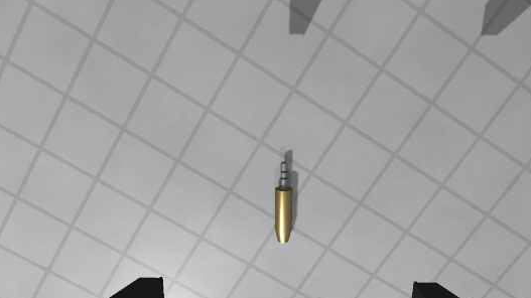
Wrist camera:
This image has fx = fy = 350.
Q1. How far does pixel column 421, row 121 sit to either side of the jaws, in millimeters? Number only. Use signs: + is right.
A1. 69

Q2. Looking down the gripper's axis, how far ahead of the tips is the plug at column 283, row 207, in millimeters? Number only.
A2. 76

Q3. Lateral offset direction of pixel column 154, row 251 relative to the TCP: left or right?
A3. left

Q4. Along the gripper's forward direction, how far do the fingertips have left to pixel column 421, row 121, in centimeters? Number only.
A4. 8.6

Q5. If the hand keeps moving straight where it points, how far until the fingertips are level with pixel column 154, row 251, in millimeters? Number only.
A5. 84

